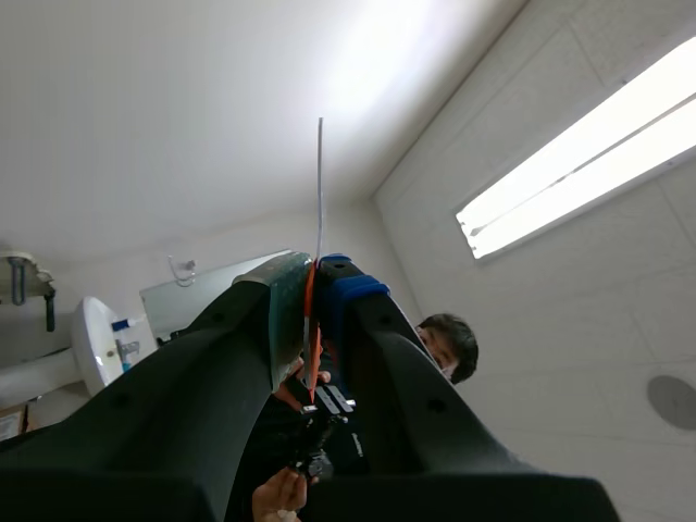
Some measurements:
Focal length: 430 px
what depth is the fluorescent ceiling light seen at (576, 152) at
The fluorescent ceiling light seen at (576, 152) is at a depth of 144.5 cm.
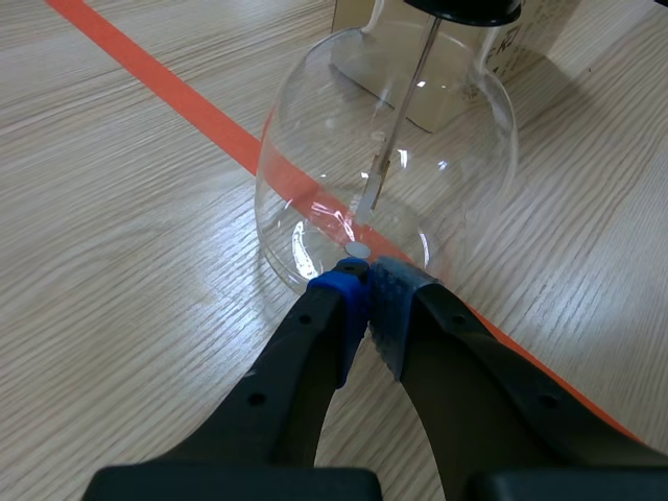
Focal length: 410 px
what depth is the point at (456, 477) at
The point at (456, 477) is at a depth of 8.5 cm.
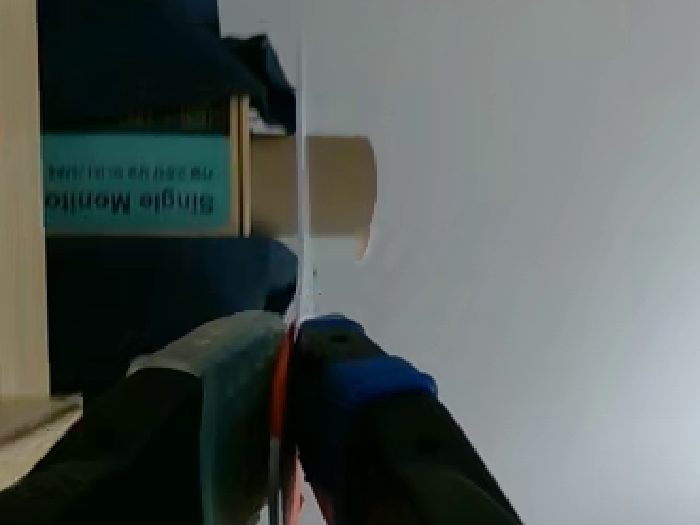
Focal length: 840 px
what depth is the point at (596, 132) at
The point at (596, 132) is at a depth of 109.7 cm.
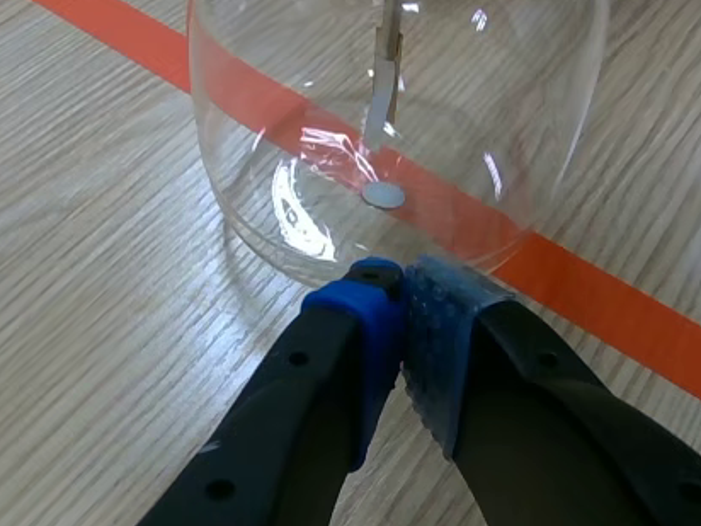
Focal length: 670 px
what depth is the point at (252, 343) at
The point at (252, 343) is at a depth of 16.8 cm.
